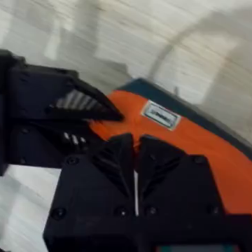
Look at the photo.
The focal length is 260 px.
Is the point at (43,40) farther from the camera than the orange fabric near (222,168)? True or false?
True.
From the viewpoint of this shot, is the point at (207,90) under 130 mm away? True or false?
False.
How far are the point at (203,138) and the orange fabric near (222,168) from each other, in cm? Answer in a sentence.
The point at (203,138) and the orange fabric near (222,168) are 3.3 cm apart.
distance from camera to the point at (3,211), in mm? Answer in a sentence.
In camera coordinates, the point at (3,211) has a depth of 436 mm.
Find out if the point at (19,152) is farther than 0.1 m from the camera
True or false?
True.
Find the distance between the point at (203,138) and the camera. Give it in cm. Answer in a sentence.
The point at (203,138) appears at a camera distance of 24.6 cm.
